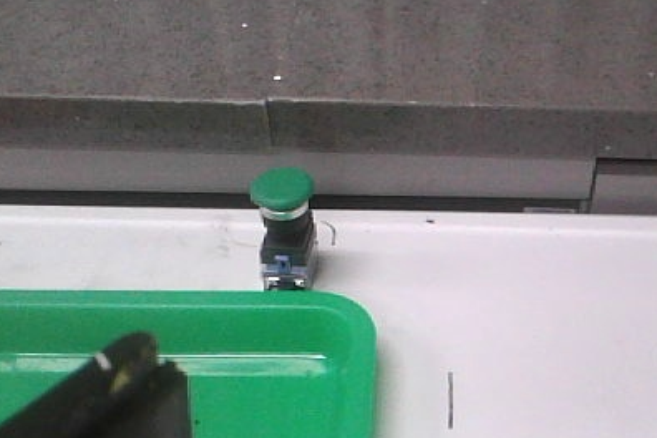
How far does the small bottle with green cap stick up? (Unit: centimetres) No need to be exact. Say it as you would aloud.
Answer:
seven centimetres
